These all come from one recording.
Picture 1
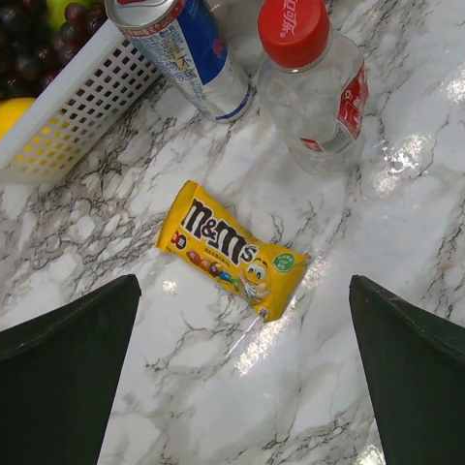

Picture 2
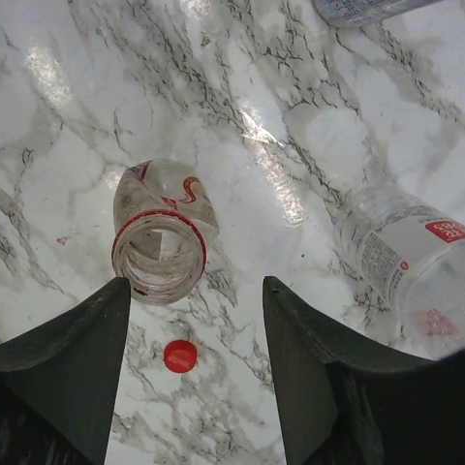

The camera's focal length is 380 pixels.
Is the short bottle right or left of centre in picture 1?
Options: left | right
right
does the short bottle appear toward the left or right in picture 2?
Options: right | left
right
